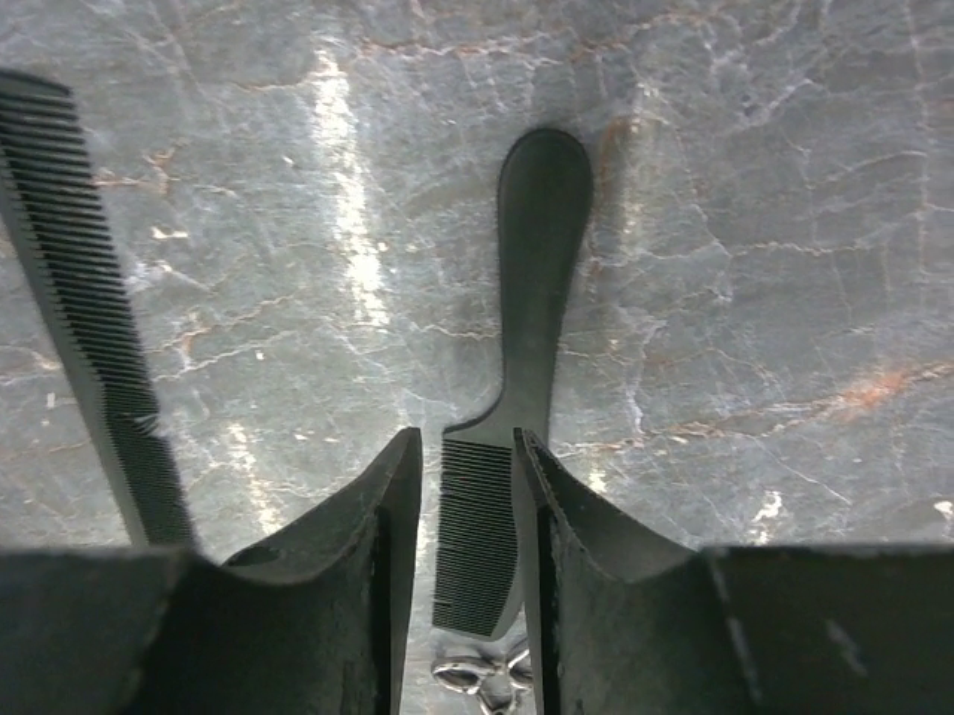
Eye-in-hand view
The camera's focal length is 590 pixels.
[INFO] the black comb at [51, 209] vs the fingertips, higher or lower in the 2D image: Higher
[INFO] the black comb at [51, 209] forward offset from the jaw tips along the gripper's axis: 4.9 cm
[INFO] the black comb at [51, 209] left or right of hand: Left
